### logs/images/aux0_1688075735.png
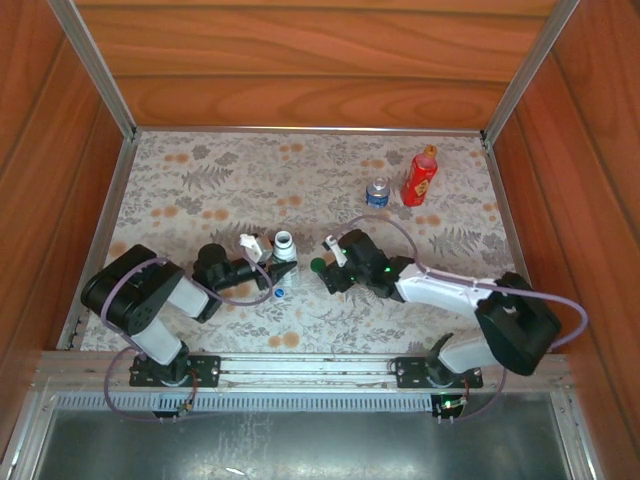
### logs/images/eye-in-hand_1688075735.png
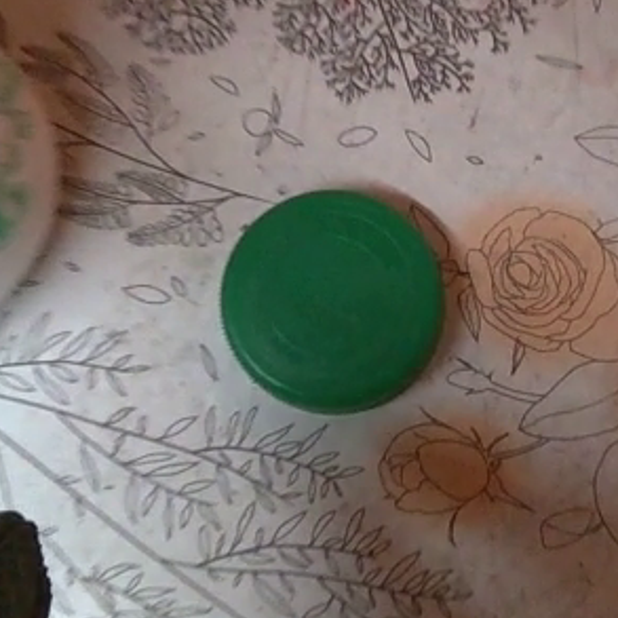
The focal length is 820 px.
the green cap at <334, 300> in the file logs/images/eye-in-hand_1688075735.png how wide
Approximately 4.0 cm.

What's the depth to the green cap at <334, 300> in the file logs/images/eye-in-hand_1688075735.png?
Approximately 14.7 cm.

